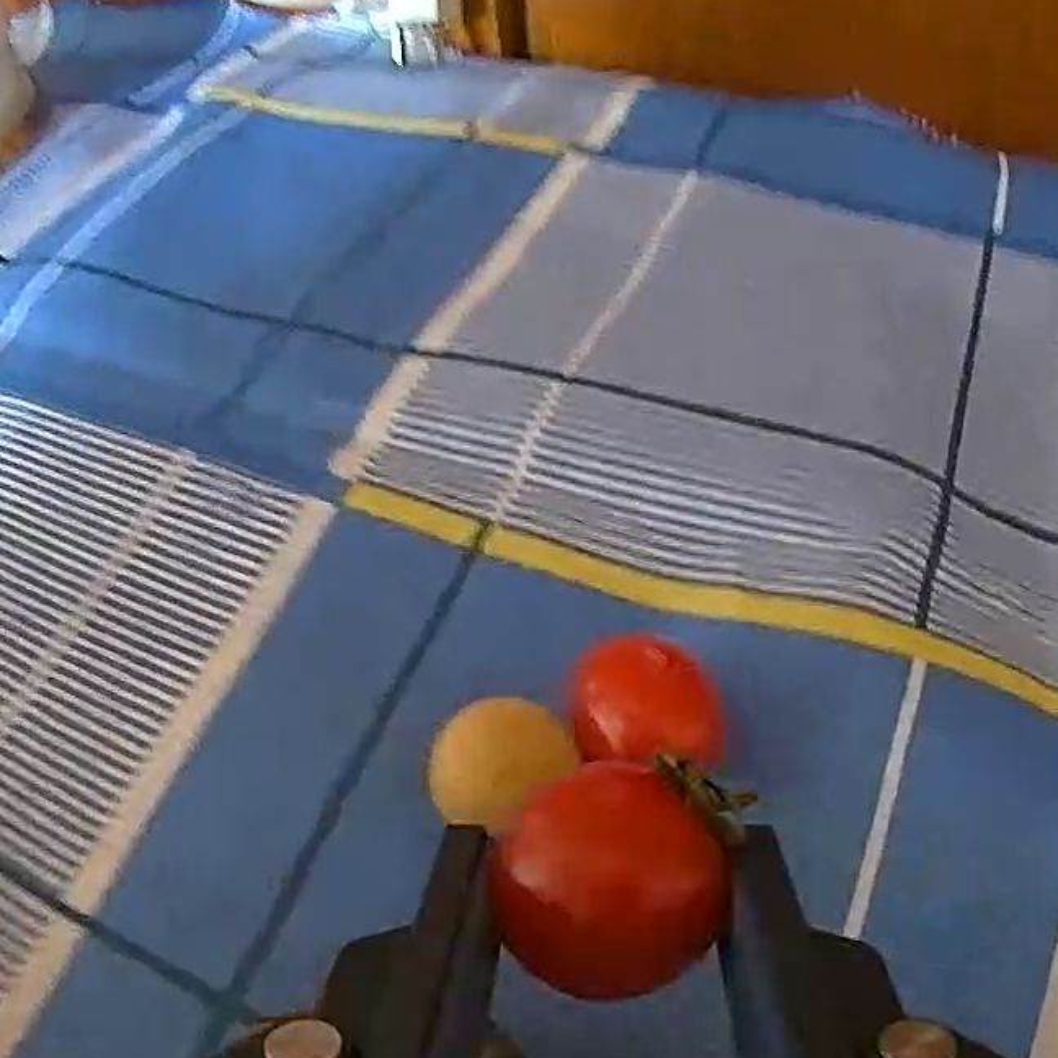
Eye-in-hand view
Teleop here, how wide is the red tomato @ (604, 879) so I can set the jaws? Around 2.5cm across.
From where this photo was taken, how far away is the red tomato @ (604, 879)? Roughly 10.2cm from the viewpoint.
